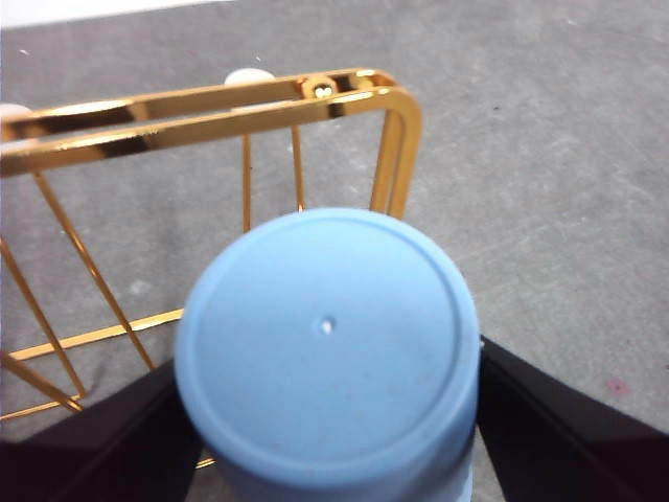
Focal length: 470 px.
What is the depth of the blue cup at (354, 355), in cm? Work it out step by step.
True size ≈ 5.5 cm
Endpoints: (176, 355), (478, 355)
Size in the image = 478 - 176 = 302 px
Depth = focal length * true size / size in the image = 470 * 5.5 / 302 = 8.6 cm
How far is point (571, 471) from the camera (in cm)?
8.2
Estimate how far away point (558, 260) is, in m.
0.322
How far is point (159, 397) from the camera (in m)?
0.095
